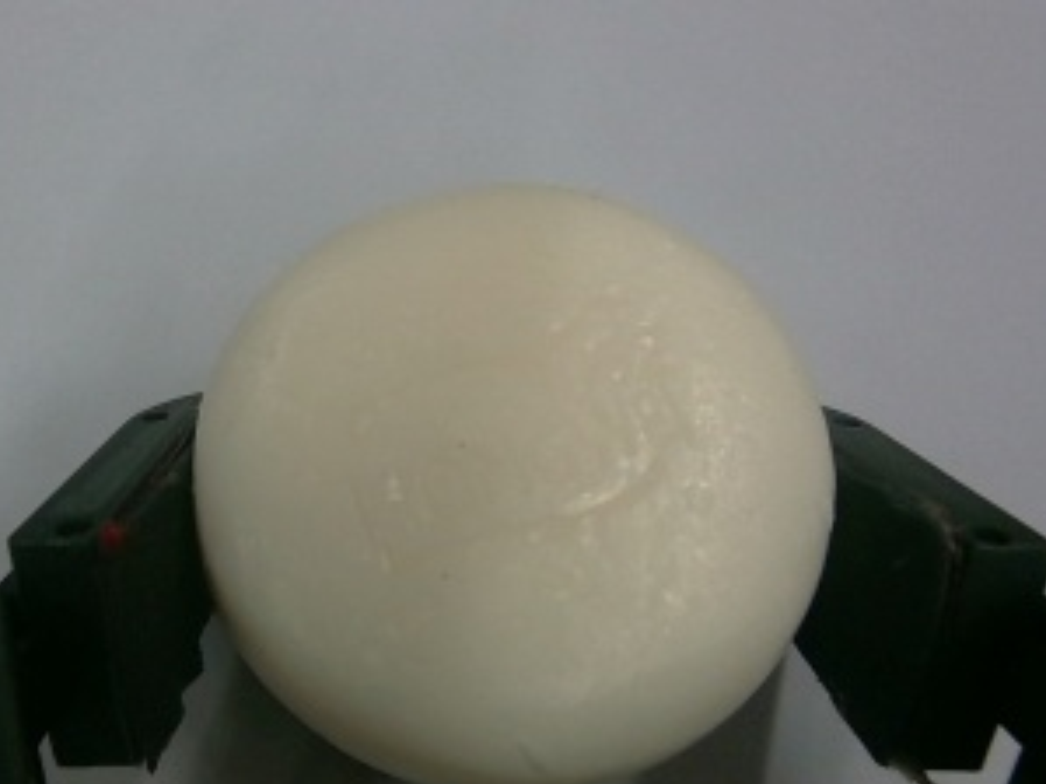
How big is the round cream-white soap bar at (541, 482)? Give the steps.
Physical size ≈ 6.1 cm
Endpoints: (207, 566), (821, 413)
Size in the image = √((821 - 207)² + (566 - 413)²) = 633 px
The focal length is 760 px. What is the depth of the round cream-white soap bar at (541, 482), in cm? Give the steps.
Depth = focal length × physical size / size in the image = 760 × 6.1 / 633 = 7.3 cm
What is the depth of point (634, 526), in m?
0.066
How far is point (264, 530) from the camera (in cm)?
6.9
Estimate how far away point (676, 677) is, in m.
0.063
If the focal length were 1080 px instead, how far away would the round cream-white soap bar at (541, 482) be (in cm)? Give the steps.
Depth = focal length × physical size / size in the image = 1080 × 6.1 / 633 = 10.4 cm
